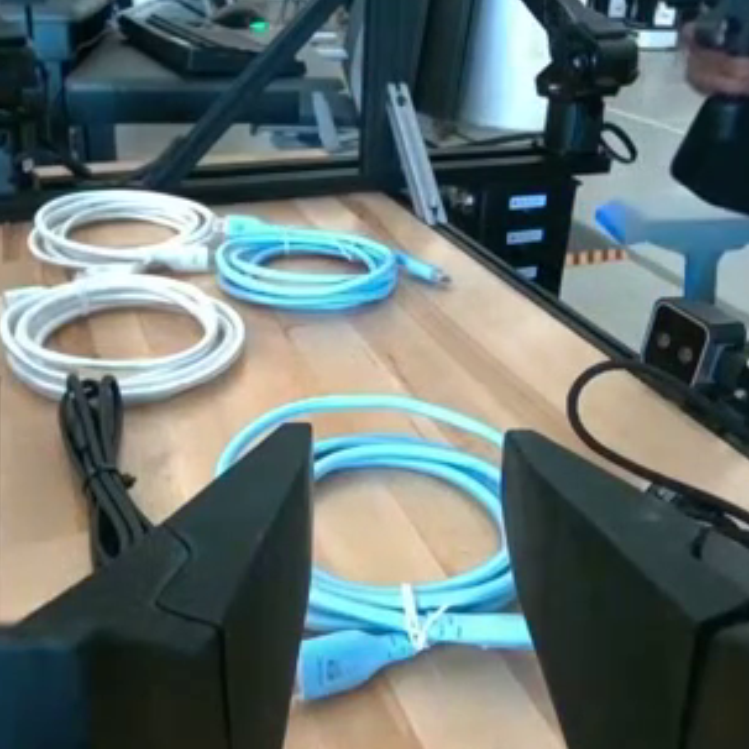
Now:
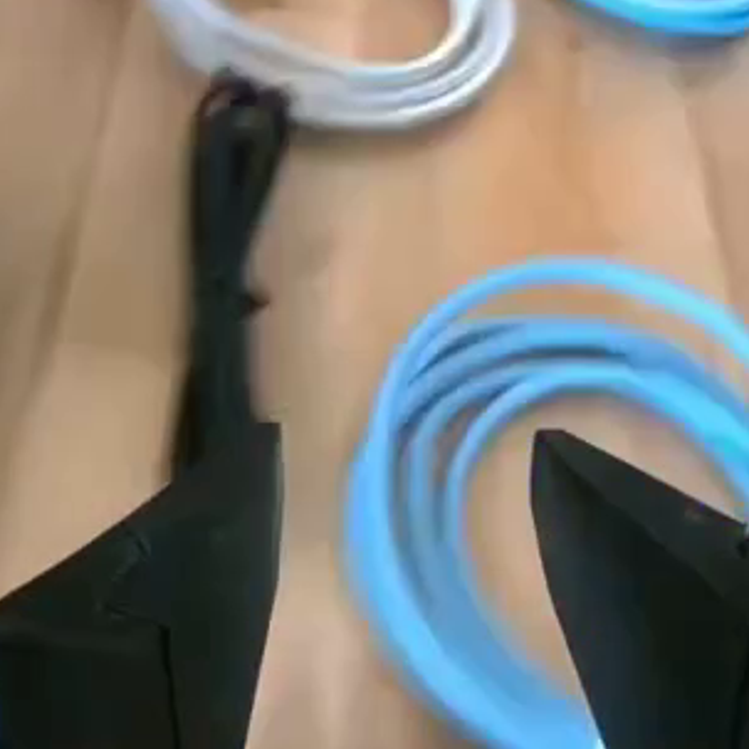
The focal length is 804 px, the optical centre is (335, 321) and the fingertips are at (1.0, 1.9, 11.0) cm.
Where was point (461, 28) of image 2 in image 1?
[211, 331]
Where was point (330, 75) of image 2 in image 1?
[139, 371]
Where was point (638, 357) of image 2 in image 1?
[378, 441]
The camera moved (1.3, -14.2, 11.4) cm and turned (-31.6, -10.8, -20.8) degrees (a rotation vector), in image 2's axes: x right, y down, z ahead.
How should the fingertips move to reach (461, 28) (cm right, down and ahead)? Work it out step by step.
Same point in image 1: (211, 331)
Lens distortion: small
Without the rotation = (211, 331) rotated by (31.6, 10.8, 20.8) degrees = (452, -173)
Parallax in y = -173 - 28 = -201 px
Pixels from centre = -173 - 321 = -494 px
Depth = (focal length * move down - pixels from centre * move ahead) / parallax = (804 * (-14.2) - (-494) * 11.4) / (-201) = (-11416.8 - (-5631.6)) / (-201) = -5785.2 / (-201) = 28.8 cm
Right of the camera = (x - centre x) * depth / focal length = (461 - 335) * 28.8 / 804 = 4.5 cm
Down from the camera = (y - centre y) * depth / focal length = (28 - 321) * 28.8 / 804 = -10.5 cm
Offset = (right, down, depth) - fingertips = (4.5, -10.5, 28.8) - (1.0, 1.9, 11.0) = (3.5, -12.4, 17.8) cm
Is that point where the fingertips would close? no
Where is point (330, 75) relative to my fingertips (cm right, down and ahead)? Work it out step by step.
Same point in image 1: (139, 371)
Lens distortion: small
Without the rotation = (139, 371) rotated by (31.6, 10.8, 20.8) degrees = (361, -150)
Parallax in y = -150 - 75 = -225 px
Pixels from centre = -150 - 321 = -471 px
Depth = (focal length * move down - pixels from centre * move ahead) / parallax = (804 * (-14.2) - (-471) * 11.4) / (-225) = (-11416.8 - (-5369.4)) / (-225) = -6047.4 / (-225) = 26.9 cm
Right of the camera = (x - centre x) * depth / focal length = (330 - 335) * 26.9 / 804 = -0.2 cm
Down from the camera = (y - centre y) * depth / focal length = (75 - 321) * 26.9 / 804 = -8.2 cm
Offset = (right, down, depth) - fingertips = (-0.2, -8.2, 26.9) - (1.0, 1.9, 11.0) = (-1.2, -10.1, 15.9) cm
Is that point where the fingertips would close? no
